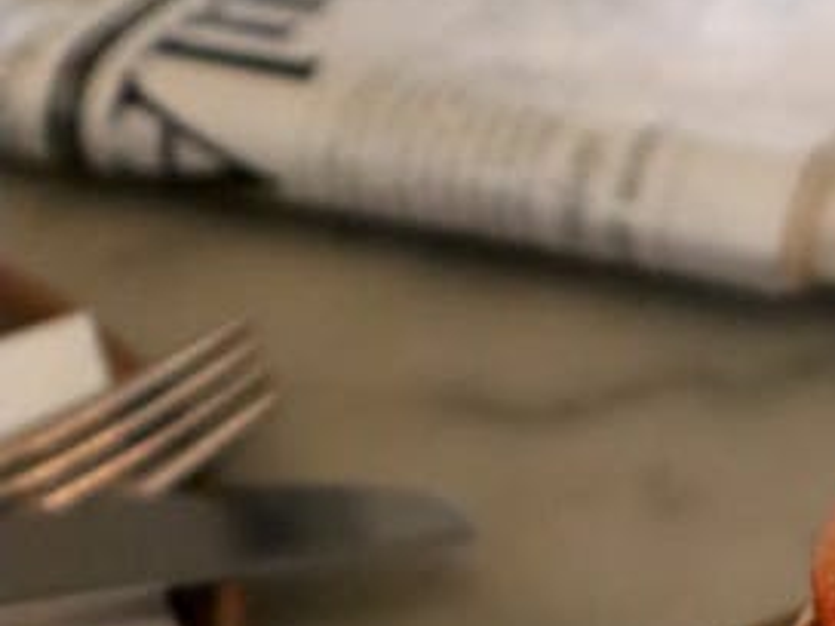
viewer distance to the fork tine located at 170,446 = 536mm.
spatial distance pixel 4,517 to the fork tine located at 170,446 = 29mm.
real distance pixel 612,483 to pixel 541,69 = 73mm.
relative depth pixel 541,69 wrt pixel 4,517 = 91mm.
pixel 23,477 range from camera = 525mm.
pixel 612,483 observed depth = 562mm.
